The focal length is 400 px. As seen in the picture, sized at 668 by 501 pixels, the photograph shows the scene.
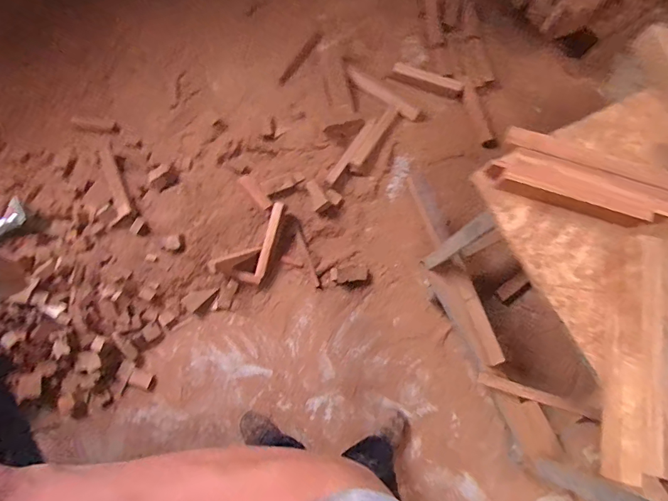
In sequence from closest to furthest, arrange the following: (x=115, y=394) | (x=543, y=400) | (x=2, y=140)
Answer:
(x=543, y=400) < (x=115, y=394) < (x=2, y=140)

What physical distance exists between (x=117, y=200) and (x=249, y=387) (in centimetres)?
76.2

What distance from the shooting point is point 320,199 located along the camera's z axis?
56.15 inches

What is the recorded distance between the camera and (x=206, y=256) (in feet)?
4.364

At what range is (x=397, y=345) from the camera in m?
1.346

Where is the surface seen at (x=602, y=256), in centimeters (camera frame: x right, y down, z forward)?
(45.3, 1.0, 67.8)

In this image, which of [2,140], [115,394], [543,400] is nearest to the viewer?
[543,400]

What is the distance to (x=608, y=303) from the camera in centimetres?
65.1

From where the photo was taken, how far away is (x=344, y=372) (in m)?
1.321

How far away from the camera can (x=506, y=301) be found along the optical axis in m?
1.392

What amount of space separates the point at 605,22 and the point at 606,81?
22.7 centimetres

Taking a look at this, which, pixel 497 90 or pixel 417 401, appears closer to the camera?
pixel 417 401

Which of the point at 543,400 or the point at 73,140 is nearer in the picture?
the point at 543,400

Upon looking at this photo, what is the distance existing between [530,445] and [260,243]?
1039 millimetres

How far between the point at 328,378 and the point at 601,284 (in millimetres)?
873

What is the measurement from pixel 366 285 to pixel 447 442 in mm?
580

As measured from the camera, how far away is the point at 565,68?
5.279 feet

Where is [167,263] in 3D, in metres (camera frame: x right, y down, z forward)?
(-0.539, 0.042, 1.306)

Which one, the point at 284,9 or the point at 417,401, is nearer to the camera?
the point at 417,401

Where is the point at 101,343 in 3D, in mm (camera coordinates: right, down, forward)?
(-720, 287, 1244)

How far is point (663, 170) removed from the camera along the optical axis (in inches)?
28.48

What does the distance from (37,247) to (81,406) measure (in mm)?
512

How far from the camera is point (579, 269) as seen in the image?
681 millimetres
